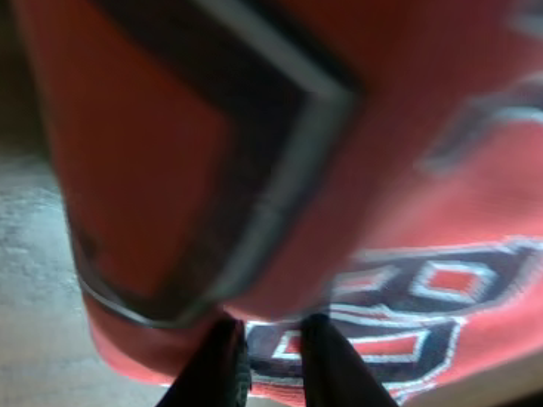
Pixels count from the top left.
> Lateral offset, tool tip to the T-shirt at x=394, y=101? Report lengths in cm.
Roughly 2.3 centimeters to the right for the T-shirt at x=394, y=101.
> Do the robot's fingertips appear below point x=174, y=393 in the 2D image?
No.
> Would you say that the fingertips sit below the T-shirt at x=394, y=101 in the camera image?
Yes.
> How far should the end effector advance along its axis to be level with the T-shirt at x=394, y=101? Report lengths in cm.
About 1.4 centimeters, forward only.
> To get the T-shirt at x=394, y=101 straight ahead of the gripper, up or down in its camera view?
Camera frame says up.
